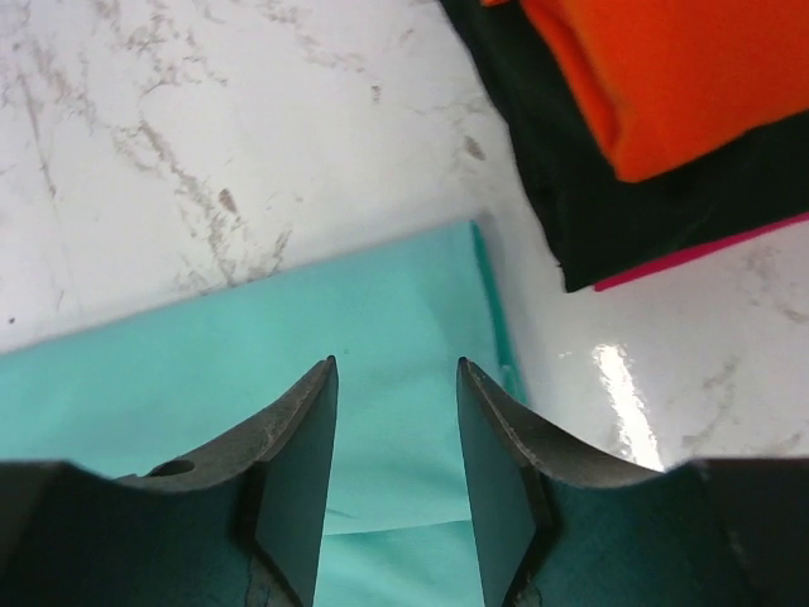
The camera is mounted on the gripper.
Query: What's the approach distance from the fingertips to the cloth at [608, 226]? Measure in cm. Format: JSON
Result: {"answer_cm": 4}
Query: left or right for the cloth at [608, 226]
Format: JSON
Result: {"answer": "right"}
